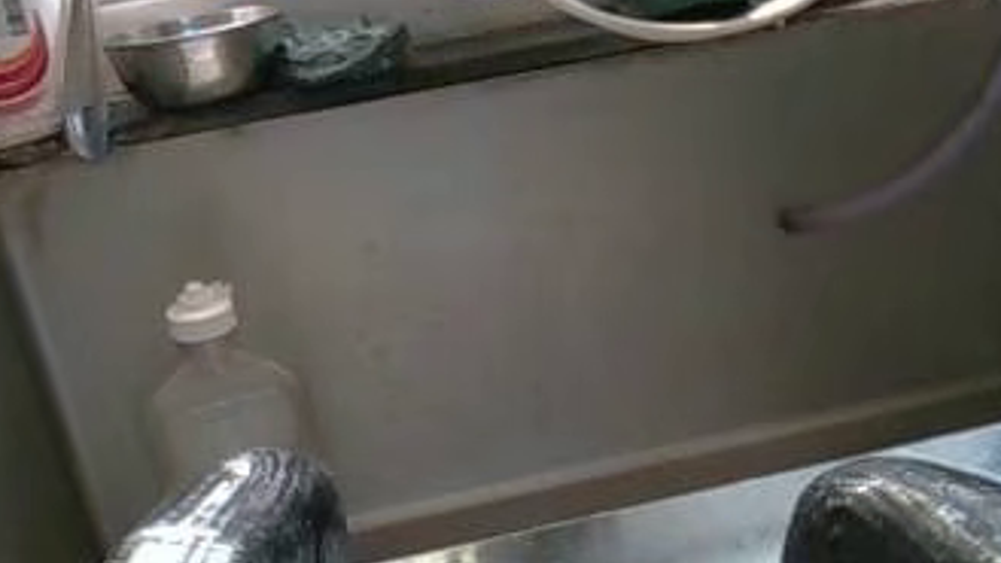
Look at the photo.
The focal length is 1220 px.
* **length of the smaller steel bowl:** 7 cm
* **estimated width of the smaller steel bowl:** 4 cm
